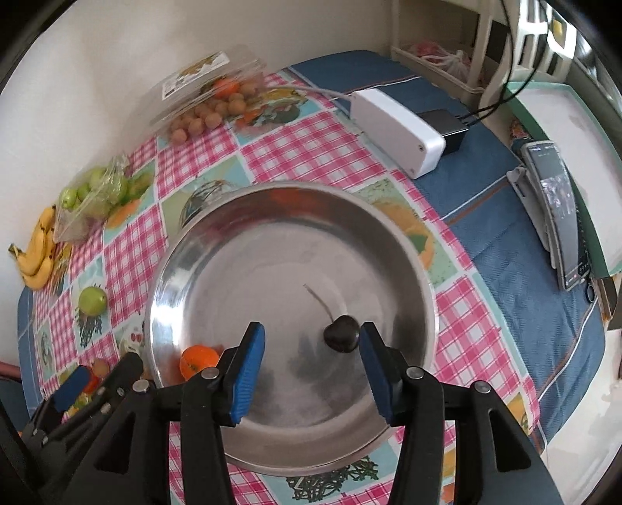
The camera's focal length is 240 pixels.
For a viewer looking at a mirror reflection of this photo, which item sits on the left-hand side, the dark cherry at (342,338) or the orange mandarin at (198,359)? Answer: the dark cherry
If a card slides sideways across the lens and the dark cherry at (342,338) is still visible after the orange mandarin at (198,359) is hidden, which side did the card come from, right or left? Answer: left
